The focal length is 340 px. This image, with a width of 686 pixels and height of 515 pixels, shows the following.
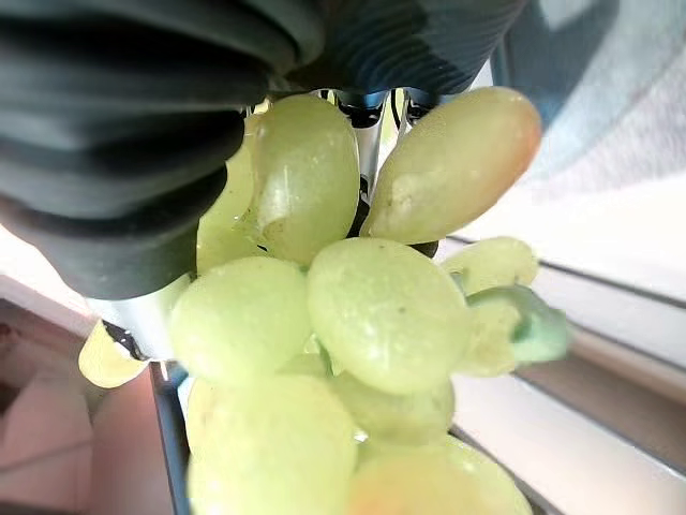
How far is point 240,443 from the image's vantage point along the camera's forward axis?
61mm

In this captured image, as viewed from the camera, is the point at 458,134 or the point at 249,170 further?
the point at 249,170

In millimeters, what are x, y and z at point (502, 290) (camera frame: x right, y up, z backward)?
(41, -3, -78)

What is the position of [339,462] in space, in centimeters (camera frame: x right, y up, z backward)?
(0.3, -3.5, -6.3)

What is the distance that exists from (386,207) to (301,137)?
0.082 feet

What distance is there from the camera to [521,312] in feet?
0.246

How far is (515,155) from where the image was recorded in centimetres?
7.2

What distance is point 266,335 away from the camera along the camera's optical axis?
0.065m

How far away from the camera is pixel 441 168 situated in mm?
69

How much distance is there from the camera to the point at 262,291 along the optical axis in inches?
2.64

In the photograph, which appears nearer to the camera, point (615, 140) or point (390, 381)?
point (390, 381)

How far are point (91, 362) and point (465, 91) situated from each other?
0.152m

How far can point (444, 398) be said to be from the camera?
72 mm

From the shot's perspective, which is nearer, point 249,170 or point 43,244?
point 43,244

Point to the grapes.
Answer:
(375, 311)

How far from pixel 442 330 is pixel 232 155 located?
0.050m

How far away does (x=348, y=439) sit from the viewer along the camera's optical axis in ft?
0.216

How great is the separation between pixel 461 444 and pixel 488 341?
2.4 cm
